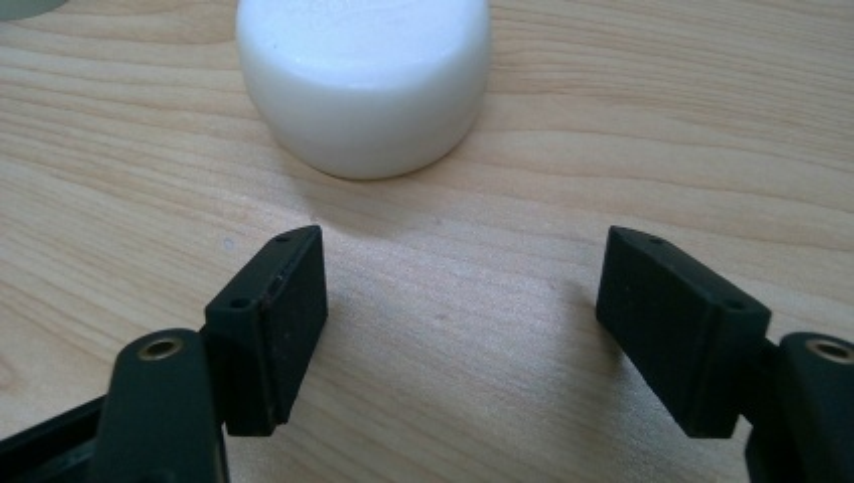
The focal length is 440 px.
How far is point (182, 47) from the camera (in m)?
0.15
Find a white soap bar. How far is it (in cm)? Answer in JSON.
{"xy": [365, 69], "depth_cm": 9.5}
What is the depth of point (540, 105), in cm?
13.9
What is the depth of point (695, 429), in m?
0.07
